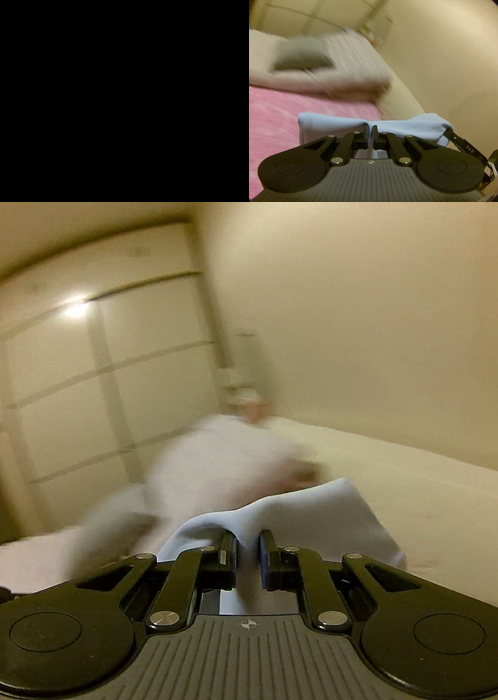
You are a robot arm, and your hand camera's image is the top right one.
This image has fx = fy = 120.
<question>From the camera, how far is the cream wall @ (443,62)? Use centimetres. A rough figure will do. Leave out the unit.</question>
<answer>79</answer>
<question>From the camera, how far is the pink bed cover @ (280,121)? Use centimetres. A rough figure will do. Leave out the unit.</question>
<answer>44</answer>
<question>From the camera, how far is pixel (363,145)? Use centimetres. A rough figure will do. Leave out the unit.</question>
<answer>10</answer>
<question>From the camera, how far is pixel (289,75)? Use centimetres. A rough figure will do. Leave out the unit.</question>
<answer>52</answer>
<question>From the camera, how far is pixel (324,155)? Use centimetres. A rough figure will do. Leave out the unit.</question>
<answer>7</answer>
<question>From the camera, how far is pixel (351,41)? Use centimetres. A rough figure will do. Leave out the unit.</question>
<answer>90</answer>
